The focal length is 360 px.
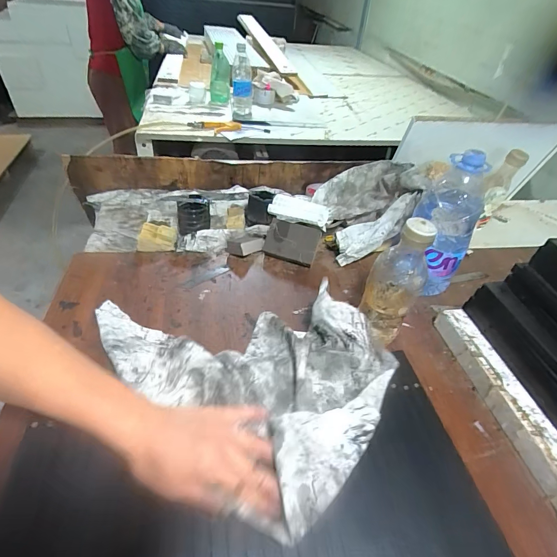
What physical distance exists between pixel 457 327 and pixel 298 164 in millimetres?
518

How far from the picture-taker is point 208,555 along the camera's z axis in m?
0.314

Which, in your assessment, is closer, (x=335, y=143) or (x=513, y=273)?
(x=513, y=273)

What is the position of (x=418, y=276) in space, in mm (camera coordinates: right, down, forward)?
(179, -2, 460)

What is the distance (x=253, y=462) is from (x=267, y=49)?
221.8 centimetres

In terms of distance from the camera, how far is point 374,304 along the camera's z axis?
0.494 meters

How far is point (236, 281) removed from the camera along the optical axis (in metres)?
0.656

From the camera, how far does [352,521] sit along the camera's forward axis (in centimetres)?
34.8

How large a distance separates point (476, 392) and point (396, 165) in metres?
0.471

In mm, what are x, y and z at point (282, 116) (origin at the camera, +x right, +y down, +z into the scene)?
(14, -616, 1368)

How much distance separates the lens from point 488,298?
52.8 cm

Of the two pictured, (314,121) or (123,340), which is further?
(314,121)

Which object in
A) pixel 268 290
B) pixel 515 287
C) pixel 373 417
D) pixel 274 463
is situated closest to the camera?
pixel 274 463

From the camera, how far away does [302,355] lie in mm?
443

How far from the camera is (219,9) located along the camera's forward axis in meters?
2.159

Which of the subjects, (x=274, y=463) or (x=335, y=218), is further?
(x=335, y=218)

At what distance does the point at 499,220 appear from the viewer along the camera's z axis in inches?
35.86

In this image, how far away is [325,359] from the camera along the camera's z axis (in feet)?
1.582

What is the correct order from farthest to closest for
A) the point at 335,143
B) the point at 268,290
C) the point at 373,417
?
the point at 335,143, the point at 268,290, the point at 373,417

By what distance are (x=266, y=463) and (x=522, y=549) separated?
28.9cm

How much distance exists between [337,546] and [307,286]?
1.322 feet

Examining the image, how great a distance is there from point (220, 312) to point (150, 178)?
0.434m

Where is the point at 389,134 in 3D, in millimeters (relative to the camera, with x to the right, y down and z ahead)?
(407, -529, 1320)
